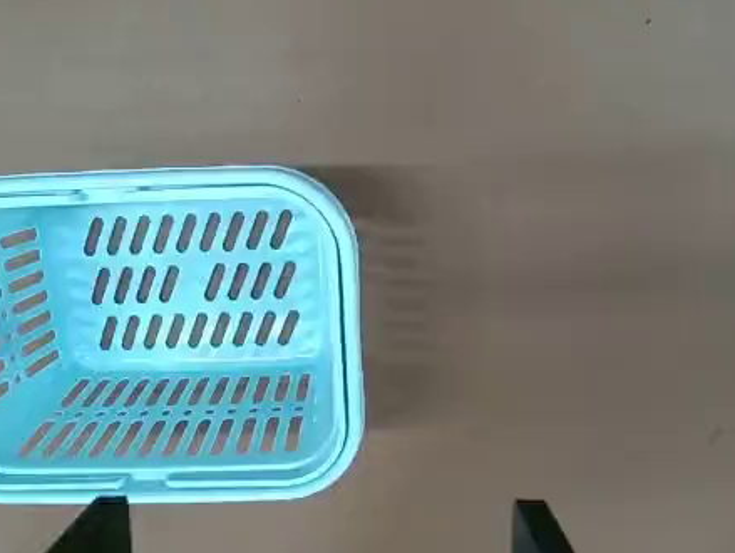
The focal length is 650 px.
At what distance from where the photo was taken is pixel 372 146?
1.893ft

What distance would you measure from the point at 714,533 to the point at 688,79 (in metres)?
0.458

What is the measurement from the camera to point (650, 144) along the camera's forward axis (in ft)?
1.878

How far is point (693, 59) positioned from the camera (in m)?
0.554

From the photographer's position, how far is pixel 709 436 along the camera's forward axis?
0.640m

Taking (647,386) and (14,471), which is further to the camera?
(647,386)

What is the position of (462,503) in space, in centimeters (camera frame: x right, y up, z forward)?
(9.8, -23.5, 66.3)

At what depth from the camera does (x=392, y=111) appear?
1.868ft

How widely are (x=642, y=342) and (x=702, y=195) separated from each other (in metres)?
0.145

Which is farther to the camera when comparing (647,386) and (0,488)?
(647,386)

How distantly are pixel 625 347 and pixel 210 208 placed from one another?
410mm

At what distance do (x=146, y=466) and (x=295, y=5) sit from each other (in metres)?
0.390

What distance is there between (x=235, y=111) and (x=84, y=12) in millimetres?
150

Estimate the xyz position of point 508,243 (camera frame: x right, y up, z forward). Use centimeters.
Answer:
(12.8, 2.9, 59.6)

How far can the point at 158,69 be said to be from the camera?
1.852 feet

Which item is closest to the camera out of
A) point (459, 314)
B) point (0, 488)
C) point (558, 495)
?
point (0, 488)

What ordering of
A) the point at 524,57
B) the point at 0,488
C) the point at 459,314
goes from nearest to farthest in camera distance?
the point at 0,488 < the point at 524,57 < the point at 459,314

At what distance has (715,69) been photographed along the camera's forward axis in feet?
1.824

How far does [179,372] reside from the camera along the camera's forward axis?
619 mm

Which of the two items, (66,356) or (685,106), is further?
(66,356)

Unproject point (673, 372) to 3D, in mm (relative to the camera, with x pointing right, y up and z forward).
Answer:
(295, -93, 624)

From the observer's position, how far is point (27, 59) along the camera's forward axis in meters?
0.564

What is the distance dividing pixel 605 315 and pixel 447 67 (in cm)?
26.9
